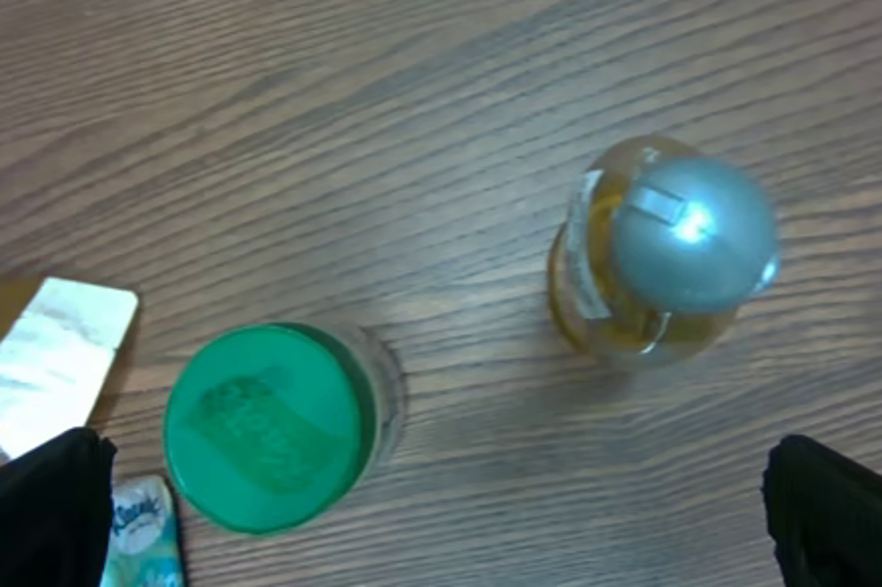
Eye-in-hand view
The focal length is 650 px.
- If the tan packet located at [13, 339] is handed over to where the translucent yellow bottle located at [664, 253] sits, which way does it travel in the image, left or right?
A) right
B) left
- A) right
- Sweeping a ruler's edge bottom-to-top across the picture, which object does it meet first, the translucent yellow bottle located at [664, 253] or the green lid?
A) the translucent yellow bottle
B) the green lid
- B) the green lid
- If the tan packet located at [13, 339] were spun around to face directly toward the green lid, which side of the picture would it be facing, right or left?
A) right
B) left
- A) right
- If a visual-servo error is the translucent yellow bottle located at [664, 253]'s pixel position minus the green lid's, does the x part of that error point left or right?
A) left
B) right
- B) right
